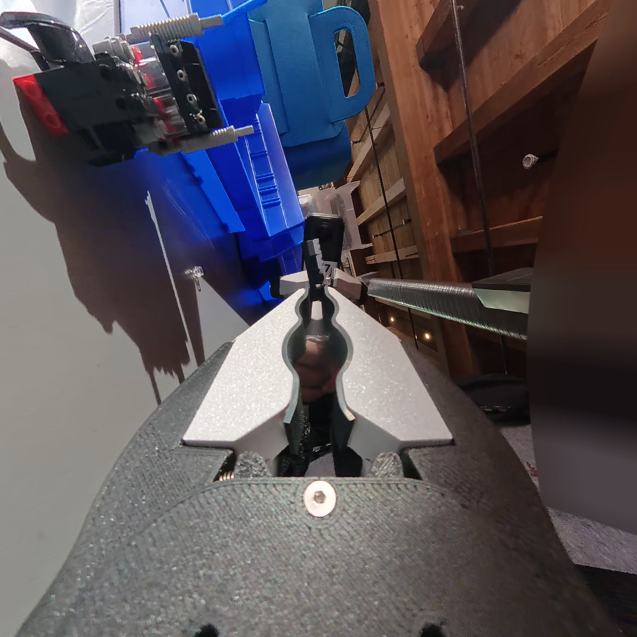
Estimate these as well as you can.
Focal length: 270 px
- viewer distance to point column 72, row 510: 0.07 m
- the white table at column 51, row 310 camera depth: 0.08 m
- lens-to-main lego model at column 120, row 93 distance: 0.09 m
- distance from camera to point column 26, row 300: 0.07 m
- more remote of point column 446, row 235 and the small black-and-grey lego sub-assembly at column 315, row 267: point column 446, row 235
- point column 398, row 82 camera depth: 3.46 m
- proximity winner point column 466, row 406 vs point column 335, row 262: point column 466, row 406
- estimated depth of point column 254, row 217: 0.31 m
